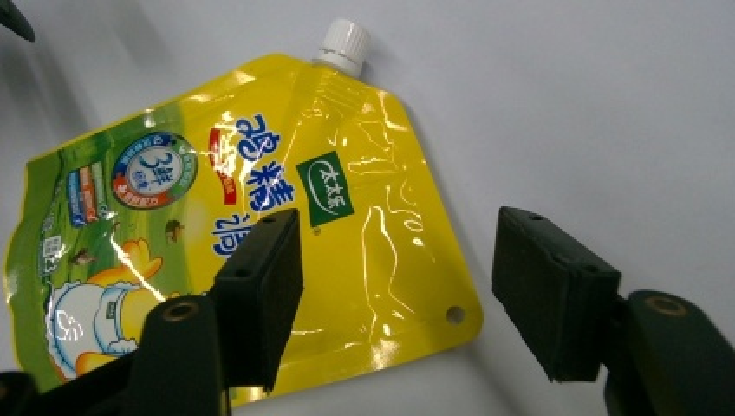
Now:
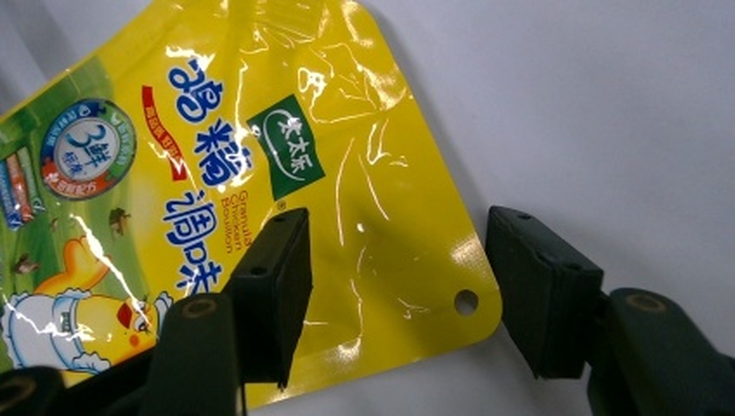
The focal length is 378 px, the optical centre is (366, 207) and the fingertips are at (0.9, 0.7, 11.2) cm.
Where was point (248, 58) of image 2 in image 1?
[305, 120]
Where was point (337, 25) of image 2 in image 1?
[375, 108]
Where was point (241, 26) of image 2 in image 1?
[302, 97]
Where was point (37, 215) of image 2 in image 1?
[101, 218]
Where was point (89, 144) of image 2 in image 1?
[157, 167]
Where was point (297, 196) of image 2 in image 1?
[330, 226]
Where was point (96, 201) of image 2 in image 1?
[156, 213]
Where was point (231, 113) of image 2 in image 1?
[283, 158]
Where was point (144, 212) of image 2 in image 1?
[196, 225]
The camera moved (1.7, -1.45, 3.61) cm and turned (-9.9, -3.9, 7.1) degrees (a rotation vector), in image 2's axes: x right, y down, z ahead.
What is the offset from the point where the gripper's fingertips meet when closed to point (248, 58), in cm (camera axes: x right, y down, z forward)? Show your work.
Match in image 1: (305, 120)
Lens distortion: small
Without the rotation = (305, 120) rotated by (9.9, 3.9, -7.1) degrees = (314, 56)
Parallax in x = 314 - 248 = 66 px
Pixels from centre = 314 - 366 = -52 px
Depth = (focal length * move right - pixels from centre * move ahead) / parallax = (378 * 1.7 - (-52) * 3.61) / 66 = (642.6 - (-187.72)) / 66 = 830.32 / 66 = 12.6 cm
Right of the camera = (x - centre x) * depth / focal length = (248 - 366) * 12.6 / 378 = -3.9 cm
Down from the camera = (y - centre y) * depth / focal length = (58 - 207) * 12.6 / 378 = -5.0 cm
Offset = (right, down, depth) - fingertips = (-3.9, -5.0, 12.6) - (0.9, 0.7, 11.2) = (-4.8, -5.7, 1.4) cm
Between the fingers? no
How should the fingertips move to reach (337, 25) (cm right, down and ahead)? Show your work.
Match in image 1: (375, 108)
Lens distortion: small
Without the rotation = (375, 108) rotated by (9.9, 3.9, -7.1) degrees = (385, 32)
Parallax in x = 385 - 337 = 48 px
Pixels from centre = 385 - 366 = 19 px
Depth = (focal length * move right - pixels from centre * move ahead) / parallax = (378 * 1.7 - 19 * 3.61) / 48 = (642.6 - 68.59) / 48 = 574.01 / 48 = 12.0 cm
Right of the camera = (x - centre x) * depth / focal length = (337 - 366) * 12.0 / 378 = -0.9 cm
Down from the camera = (y - centre y) * depth / focal length = (25 - 207) * 12.0 / 378 = -5.8 cm
Offset = (right, down, depth) - fingertips = (-0.9, -5.8, 12.0) - (0.9, 0.7, 11.2) = (-1.8, -6.5, 0.8) cm
Between the fingers? no
